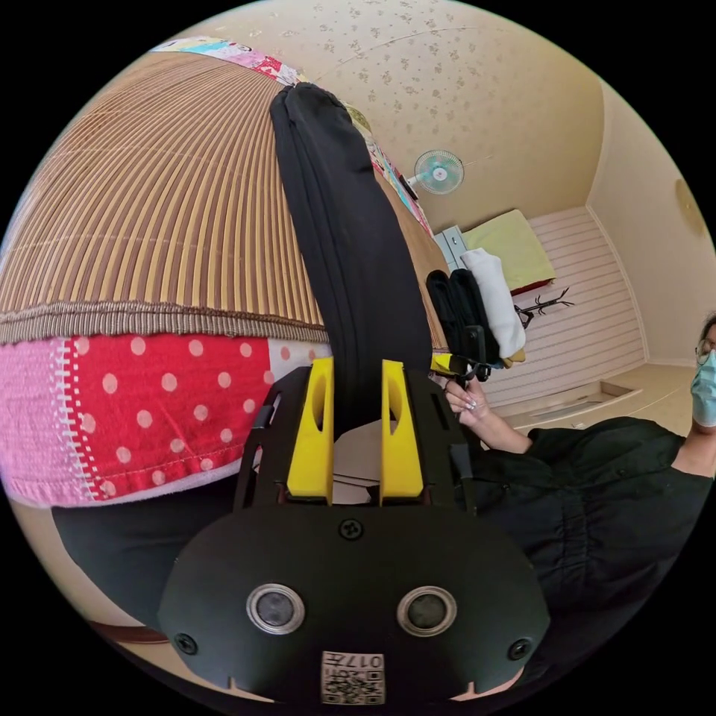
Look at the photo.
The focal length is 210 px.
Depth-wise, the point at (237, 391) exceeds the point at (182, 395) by 30 mm.
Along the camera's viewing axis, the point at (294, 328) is 153 mm out.
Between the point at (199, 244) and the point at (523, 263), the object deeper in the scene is the point at (523, 263).
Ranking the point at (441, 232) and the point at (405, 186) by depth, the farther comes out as the point at (441, 232).
